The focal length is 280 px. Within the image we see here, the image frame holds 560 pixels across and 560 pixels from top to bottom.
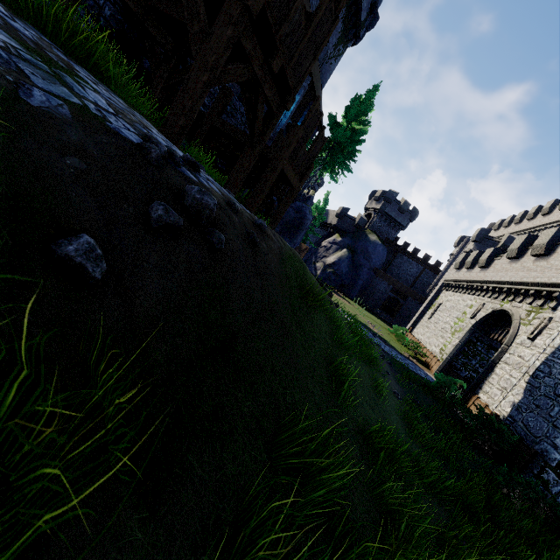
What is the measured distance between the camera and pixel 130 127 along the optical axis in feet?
8.40

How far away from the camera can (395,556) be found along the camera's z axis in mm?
2867

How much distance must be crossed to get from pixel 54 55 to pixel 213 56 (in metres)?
3.14

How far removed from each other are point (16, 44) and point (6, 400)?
2681 mm

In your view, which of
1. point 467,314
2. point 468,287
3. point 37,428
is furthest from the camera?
point 468,287

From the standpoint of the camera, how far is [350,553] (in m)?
2.16

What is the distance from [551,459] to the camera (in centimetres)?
1019

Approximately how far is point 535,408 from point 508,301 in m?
9.03

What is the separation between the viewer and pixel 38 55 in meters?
2.21

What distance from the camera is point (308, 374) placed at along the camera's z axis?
3.55 meters

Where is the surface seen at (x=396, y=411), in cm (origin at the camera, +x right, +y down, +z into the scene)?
(332, 374, 796)

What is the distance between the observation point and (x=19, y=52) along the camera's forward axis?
1.96m

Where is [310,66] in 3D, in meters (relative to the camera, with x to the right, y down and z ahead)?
(0.82, -5.79, 7.58)

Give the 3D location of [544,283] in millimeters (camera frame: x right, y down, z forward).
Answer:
(14867, 172, 15727)

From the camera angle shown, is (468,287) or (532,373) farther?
(468,287)

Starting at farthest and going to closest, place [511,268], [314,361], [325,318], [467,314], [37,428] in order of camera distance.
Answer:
[467,314] > [511,268] > [325,318] > [314,361] > [37,428]

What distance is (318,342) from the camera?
4.44 metres

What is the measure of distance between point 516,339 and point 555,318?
88.0 inches

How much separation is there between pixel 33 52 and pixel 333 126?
28.1 meters

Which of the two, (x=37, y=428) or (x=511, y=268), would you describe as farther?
(x=511, y=268)

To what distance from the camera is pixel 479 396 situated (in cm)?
1563

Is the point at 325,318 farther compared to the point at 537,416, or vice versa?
the point at 537,416

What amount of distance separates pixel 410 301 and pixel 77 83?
44.0m
